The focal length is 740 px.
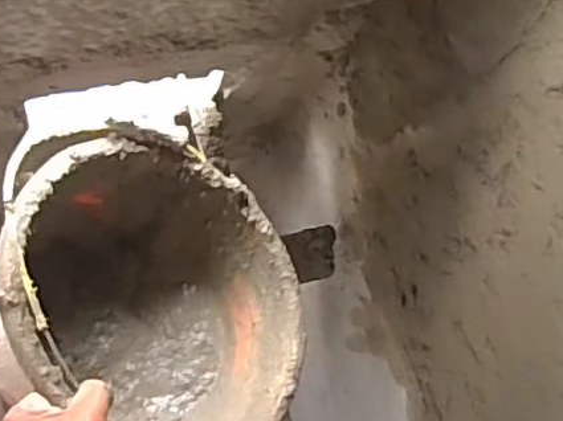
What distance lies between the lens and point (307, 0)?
3.460 feet

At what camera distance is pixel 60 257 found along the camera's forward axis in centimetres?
69.7

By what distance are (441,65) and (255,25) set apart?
281 mm

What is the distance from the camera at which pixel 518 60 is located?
0.848 meters

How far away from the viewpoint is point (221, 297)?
0.725 meters

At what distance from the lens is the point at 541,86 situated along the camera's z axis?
2.676 feet

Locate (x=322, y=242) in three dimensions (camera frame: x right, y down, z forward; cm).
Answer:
(7.2, 6.1, 136.6)

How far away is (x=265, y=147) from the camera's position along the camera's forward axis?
1.927 metres

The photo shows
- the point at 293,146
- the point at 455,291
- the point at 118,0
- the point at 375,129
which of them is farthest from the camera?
the point at 293,146

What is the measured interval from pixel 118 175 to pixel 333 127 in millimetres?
835

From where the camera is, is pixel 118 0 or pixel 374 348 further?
pixel 374 348

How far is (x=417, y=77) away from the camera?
1072 millimetres

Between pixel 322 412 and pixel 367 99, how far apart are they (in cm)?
90.6

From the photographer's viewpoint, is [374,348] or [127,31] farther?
[374,348]

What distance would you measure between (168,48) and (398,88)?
347 mm

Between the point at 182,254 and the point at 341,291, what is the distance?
33.63 inches

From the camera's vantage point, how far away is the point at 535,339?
2.963 ft

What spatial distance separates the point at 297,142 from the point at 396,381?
0.590 metres

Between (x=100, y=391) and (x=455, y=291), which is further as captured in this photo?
(x=455, y=291)

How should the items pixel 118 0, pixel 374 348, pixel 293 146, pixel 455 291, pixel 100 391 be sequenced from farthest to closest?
pixel 293 146
pixel 374 348
pixel 455 291
pixel 118 0
pixel 100 391

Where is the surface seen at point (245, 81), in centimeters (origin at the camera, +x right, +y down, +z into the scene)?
(-6.9, -23.4, 138.6)

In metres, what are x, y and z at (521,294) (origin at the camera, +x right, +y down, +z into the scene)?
(0.286, 0.103, 0.916)

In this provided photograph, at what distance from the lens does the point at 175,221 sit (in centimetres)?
68.3
